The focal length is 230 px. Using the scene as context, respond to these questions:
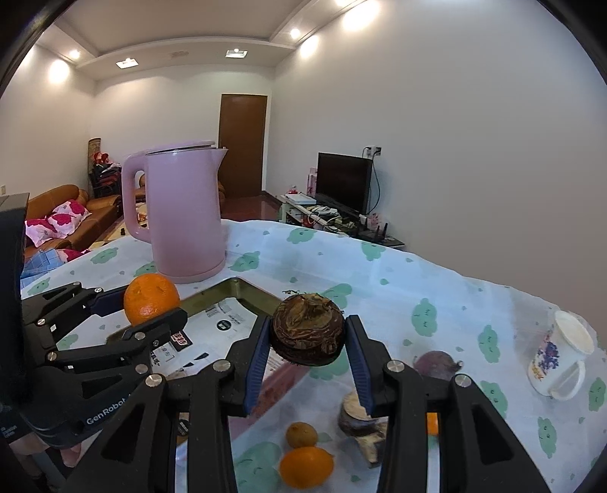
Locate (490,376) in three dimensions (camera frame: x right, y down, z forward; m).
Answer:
(0.241, 0.151, 0.206)

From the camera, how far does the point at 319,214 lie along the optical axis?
1.932 meters

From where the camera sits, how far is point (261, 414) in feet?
0.572

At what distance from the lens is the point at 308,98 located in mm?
2417

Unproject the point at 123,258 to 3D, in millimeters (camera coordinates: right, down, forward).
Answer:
(-374, -5, 368)

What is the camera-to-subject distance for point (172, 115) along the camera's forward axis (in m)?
2.976

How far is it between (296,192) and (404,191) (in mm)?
1315

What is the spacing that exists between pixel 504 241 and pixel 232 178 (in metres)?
4.184

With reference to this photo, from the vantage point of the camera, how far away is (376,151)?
1.629 meters

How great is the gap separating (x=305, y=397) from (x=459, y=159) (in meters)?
1.414

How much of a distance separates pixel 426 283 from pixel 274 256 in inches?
10.42

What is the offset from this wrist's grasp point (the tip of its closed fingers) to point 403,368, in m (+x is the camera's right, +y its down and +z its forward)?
(0.033, 0.002, -0.057)

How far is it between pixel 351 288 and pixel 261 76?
15.468ft

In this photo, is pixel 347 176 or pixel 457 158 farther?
pixel 347 176

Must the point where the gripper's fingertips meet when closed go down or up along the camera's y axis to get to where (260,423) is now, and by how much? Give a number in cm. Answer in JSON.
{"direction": "down", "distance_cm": 10.8}

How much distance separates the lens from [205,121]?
3325mm

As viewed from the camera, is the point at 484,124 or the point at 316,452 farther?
the point at 484,124

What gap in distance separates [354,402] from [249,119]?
4552 millimetres

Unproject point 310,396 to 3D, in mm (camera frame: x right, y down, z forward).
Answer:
(4, 132, 201)

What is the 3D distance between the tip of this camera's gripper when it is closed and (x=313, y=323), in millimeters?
25

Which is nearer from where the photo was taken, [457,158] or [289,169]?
[457,158]

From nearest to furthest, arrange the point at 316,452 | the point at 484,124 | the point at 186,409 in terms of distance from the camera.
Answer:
the point at 186,409
the point at 316,452
the point at 484,124

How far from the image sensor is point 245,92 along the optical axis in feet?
11.071

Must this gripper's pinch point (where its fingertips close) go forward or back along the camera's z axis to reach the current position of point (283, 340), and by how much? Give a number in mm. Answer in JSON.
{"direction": "back", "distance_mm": 27}

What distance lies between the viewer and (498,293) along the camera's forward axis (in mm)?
289

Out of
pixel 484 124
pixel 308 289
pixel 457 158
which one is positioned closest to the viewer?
pixel 308 289

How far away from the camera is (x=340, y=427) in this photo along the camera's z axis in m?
0.168
